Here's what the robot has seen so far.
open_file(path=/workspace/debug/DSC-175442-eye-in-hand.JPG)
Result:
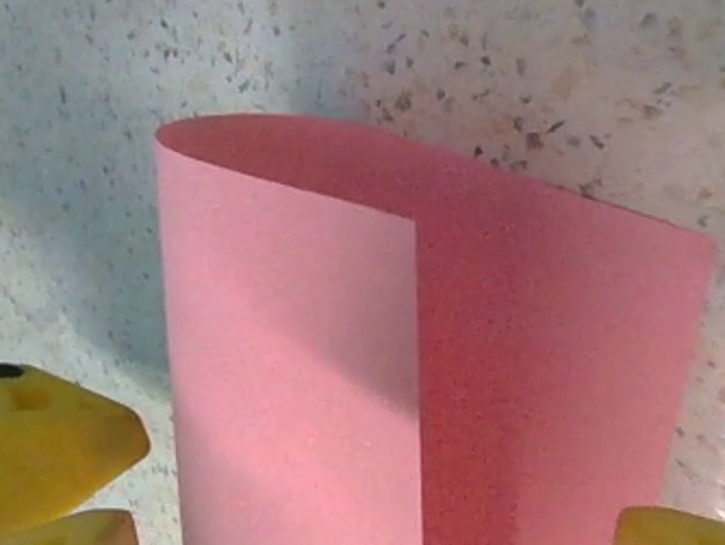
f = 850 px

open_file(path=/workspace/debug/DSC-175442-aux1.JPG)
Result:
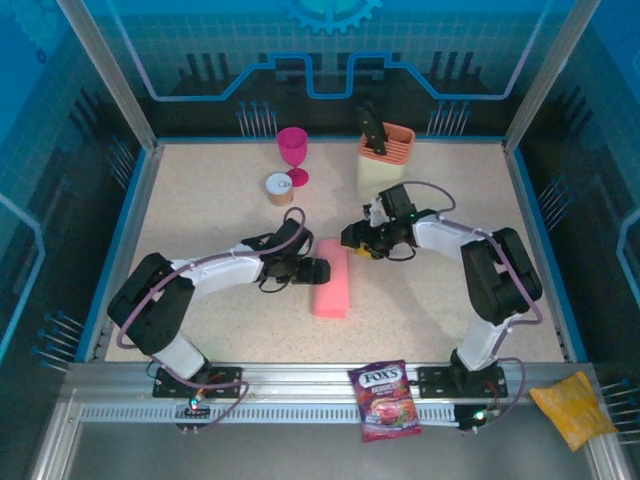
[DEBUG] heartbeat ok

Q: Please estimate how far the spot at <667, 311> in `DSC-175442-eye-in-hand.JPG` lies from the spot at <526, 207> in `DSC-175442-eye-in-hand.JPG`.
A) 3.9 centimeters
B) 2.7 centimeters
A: B)
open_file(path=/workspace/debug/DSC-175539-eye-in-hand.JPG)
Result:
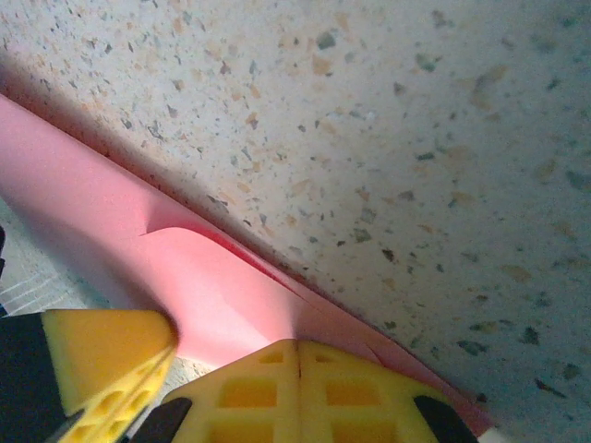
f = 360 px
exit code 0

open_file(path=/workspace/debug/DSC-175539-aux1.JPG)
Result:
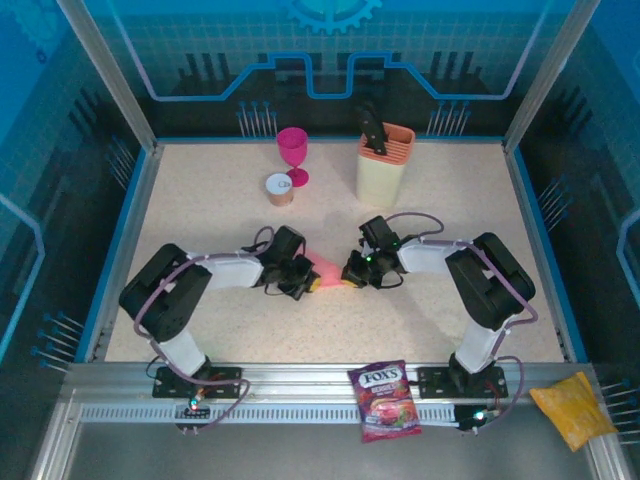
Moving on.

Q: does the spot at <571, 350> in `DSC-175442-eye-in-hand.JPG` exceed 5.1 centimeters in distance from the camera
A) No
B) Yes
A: B)
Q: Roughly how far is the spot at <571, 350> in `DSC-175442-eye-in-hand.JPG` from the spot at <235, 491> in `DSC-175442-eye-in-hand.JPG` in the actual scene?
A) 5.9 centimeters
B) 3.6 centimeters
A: A)
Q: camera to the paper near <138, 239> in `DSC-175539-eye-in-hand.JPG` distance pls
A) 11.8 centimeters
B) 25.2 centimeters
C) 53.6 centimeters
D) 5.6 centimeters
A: A)
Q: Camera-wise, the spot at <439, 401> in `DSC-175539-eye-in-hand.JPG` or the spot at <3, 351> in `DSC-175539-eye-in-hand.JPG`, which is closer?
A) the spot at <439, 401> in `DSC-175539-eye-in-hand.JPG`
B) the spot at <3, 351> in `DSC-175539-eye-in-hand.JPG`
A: A)
